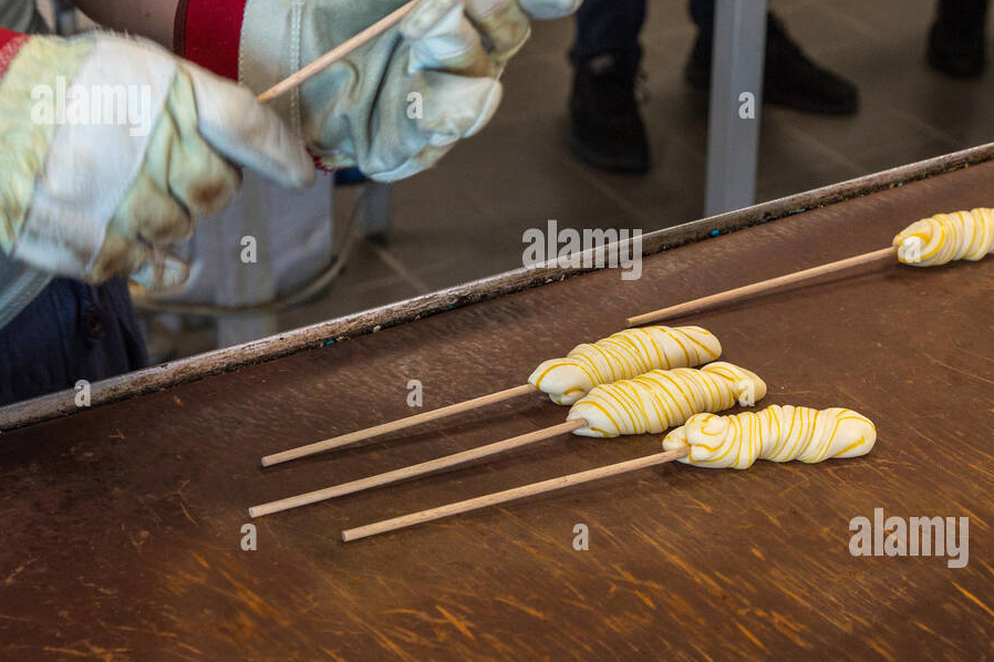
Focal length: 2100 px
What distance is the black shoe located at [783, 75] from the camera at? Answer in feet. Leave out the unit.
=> 9
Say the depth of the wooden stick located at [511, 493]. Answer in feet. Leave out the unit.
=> 4
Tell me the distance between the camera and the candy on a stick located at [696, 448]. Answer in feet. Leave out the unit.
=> 4
